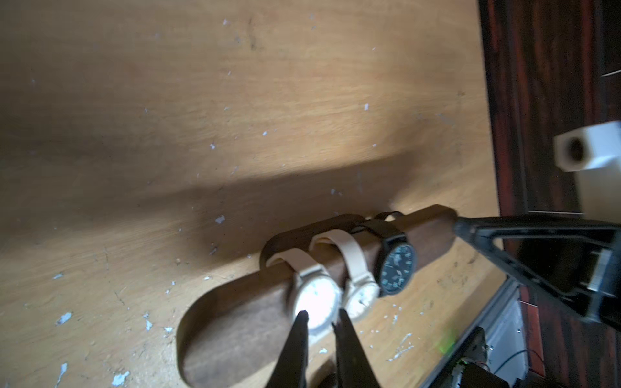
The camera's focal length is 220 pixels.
To bring the dark-dial watch located at (398,269) to the stand located at (235,322), should the robot move it toward the left or the right side of the image? Left.
If the gripper's fingertips can travel only 0.014 m, is the cream watch located at (316,301) out of reach? Yes.
Would carrying the stand located at (235,322) to the dark-dial watch located at (398,269) move it farther from the camera or closer to the camera? Farther.
